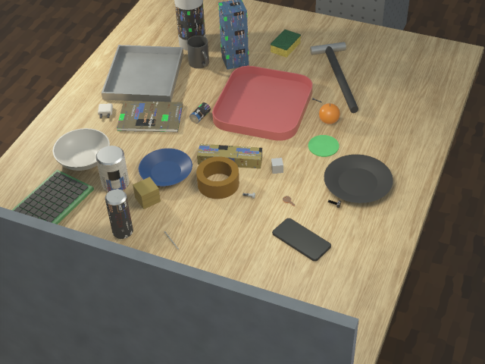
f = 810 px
> Please tell me the depth of the plate at (165, 166) as seen from the camera. A rough figure will do.
around 2.2 m
> Please tell me the depth of the surface at (449, 116) as seen from the camera. A rough figure will do.
around 2.3 m
> Please tell me the depth of the can at (119, 214) as seen from the camera. A rough figure will do.
around 2.0 m
> Please tell me the depth of the mug at (198, 51) as seen from the camera. A rough figure will do.
around 2.5 m
> Please tell me the depth of the surface at (358, 180) as seen from the camera. A rough figure will do.
around 2.2 m
> Please tell me the depth of the box at (233, 154) as seen from the camera. A rough figure will do.
around 2.2 m
> Using depth, how far is the plate at (165, 166) from the surface at (114, 218)? A rough figure will do.
around 0.3 m
> Which is nearer in depth, the surface at (125, 202) or the surface at (242, 40)?
the surface at (125, 202)
